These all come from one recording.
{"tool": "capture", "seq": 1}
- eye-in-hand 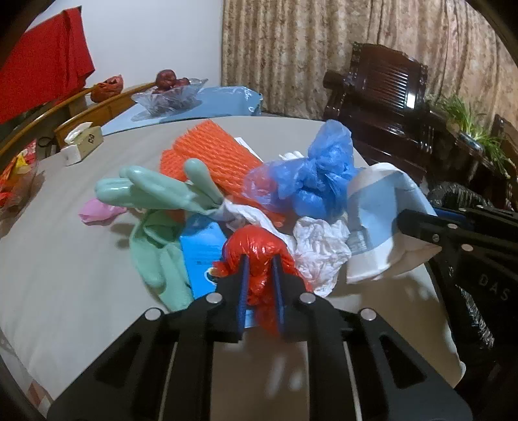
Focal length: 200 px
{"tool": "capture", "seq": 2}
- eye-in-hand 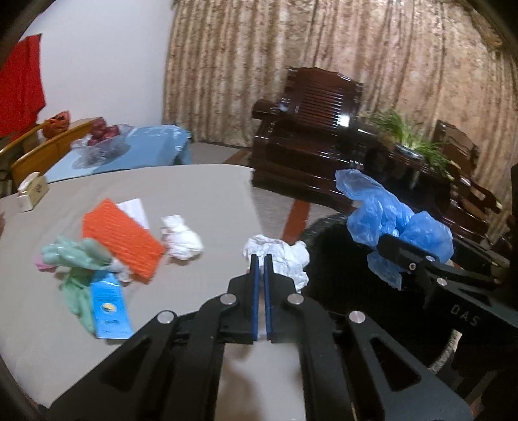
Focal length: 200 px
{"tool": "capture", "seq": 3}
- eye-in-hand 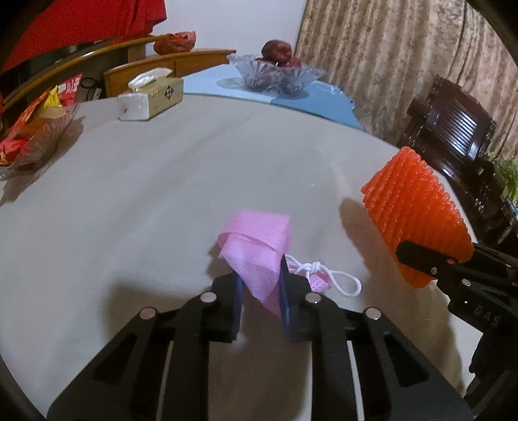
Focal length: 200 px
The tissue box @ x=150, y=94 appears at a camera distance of 0.253 metres.
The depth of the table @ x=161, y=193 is 0.175 metres.
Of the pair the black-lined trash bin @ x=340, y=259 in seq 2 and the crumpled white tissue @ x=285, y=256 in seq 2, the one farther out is the black-lined trash bin.
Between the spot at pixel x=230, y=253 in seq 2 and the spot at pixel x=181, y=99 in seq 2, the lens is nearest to the spot at pixel x=230, y=253 in seq 2.
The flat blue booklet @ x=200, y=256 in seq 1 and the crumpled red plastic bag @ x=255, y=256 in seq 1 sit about 0.060 metres from each other.
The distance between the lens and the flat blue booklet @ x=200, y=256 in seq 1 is 0.155 metres.
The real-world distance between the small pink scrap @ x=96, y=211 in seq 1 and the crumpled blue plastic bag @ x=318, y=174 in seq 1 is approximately 0.249 metres.
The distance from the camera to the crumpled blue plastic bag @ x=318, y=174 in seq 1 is 0.138 metres.
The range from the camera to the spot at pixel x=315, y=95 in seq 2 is 1.518 metres.
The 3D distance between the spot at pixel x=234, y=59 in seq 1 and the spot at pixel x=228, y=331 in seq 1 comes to 2.613 metres.
